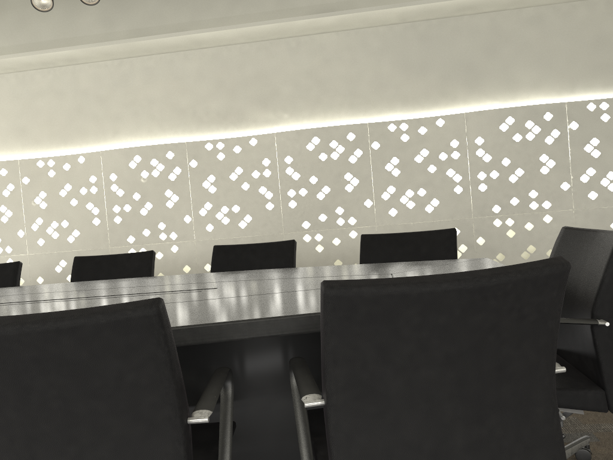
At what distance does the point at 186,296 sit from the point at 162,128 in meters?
2.31

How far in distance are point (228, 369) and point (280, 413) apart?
0.40 m

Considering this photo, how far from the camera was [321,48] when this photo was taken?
135 inches

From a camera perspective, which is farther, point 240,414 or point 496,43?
point 496,43

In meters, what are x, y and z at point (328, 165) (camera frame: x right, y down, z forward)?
(0.14, -0.41, 3.38)

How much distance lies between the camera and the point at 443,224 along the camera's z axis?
3.30 metres

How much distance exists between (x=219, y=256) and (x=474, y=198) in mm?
1678

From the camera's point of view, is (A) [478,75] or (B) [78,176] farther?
(B) [78,176]

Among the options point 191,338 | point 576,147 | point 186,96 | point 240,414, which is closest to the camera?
point 191,338

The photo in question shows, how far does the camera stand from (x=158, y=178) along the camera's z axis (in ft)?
11.5

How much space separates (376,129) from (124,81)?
68.3 inches

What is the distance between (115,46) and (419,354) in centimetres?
315

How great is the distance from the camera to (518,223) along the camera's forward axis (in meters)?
3.28

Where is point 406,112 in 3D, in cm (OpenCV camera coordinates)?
(64, -75, 338)

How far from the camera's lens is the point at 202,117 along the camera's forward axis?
354cm

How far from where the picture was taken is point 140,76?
358 cm

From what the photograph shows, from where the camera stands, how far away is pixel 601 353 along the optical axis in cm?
130

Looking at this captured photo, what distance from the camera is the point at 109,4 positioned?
11.8 feet

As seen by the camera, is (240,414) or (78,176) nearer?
(240,414)

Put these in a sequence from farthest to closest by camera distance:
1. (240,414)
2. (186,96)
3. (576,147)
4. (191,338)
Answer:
(186,96) → (576,147) → (240,414) → (191,338)

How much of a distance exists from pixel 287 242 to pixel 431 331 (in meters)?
1.62

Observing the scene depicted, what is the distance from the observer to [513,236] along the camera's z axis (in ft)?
10.8

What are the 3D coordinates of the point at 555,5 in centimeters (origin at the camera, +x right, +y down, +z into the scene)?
(153, -138, 326)
